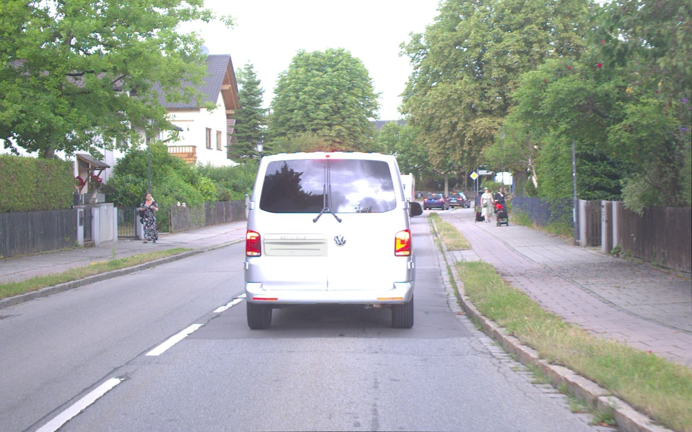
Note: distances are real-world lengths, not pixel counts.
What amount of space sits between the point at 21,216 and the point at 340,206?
1695 centimetres

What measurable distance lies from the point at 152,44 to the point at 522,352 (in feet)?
65.4

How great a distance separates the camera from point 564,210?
3719 centimetres

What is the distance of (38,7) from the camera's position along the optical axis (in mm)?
31605

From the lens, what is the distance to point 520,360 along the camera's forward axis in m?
11.2

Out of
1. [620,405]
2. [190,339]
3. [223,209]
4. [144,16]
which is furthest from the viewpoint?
[223,209]

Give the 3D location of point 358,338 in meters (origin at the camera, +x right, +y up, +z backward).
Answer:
(0.16, -1.31, -12.81)

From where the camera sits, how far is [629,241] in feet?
82.0

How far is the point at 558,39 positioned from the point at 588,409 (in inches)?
2216

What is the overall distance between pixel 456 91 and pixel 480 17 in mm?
4657

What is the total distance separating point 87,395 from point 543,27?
175ft

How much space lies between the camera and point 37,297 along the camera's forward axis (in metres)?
18.6

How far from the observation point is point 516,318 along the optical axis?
13.2 meters

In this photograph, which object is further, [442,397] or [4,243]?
[4,243]

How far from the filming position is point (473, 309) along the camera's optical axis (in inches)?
642

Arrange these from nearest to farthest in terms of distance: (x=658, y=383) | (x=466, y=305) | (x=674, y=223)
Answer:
(x=658, y=383) < (x=466, y=305) < (x=674, y=223)

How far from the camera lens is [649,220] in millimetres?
22871

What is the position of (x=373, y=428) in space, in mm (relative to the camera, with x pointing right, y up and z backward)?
(189, -1379, -7882)

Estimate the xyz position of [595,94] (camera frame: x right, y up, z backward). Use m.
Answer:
(3.95, 1.82, -19.38)

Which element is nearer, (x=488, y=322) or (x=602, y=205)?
(x=488, y=322)

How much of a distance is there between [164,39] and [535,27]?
32451mm

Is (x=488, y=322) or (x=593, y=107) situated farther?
(x=593, y=107)

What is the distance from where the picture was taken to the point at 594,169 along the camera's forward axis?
31454 millimetres
